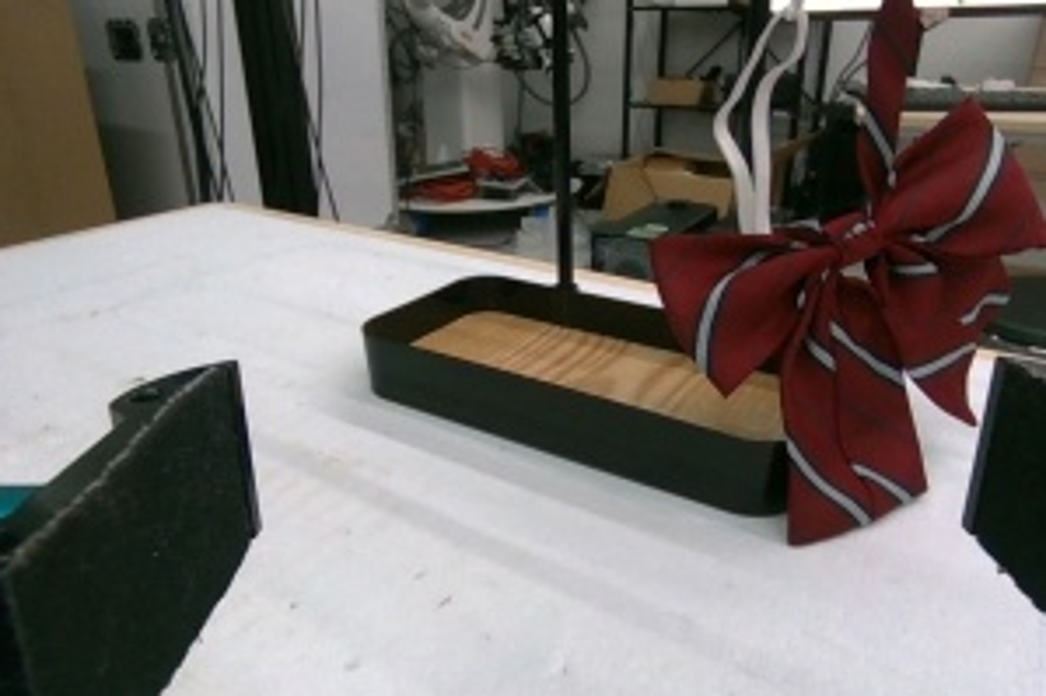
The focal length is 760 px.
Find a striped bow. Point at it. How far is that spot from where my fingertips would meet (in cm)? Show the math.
Where the fingertips would meet: pixel (588, 403), depth ~ 11.2 cm
Striped bow: pixel (767, 295), depth ~ 24.6 cm
Forward = object depth - fingertip depth = 24.6 - 11.2 = 13.4 cm
Right of the fingertips ~ 6.9 cm
Down from the fingertips ~ -2.7 cm
Total distance = sqrt(forward**2 + right**2 + down**2) = sqrt(13.4**2 + 6.9**2 + (-2.7)**2) = 15.3 cm
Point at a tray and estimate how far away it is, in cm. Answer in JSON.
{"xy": [484, 341], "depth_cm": 37.7}
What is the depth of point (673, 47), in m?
3.137
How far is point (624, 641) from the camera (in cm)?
20.9
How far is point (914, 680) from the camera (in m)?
0.195
